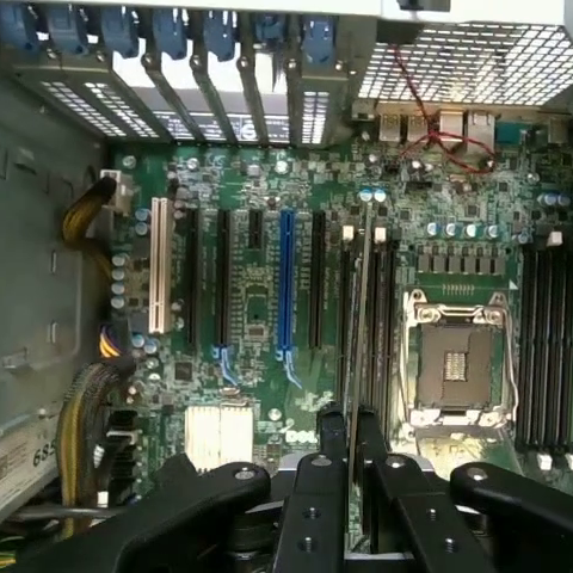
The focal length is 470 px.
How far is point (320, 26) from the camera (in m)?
0.189
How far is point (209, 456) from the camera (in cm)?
30.9
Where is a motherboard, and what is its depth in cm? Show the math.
Position in the image: (285, 279)
Endpoints: (110, 320), (520, 297)
Span in the image = sqrt((520 - 110)^2 + (320 - 297)^2) = 411 px
Actual span: about 27.6 cm
Depth = focal length * actual span / span in the image = 470 * 27.6 / 411 = 31.6 cm
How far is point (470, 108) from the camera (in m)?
0.285
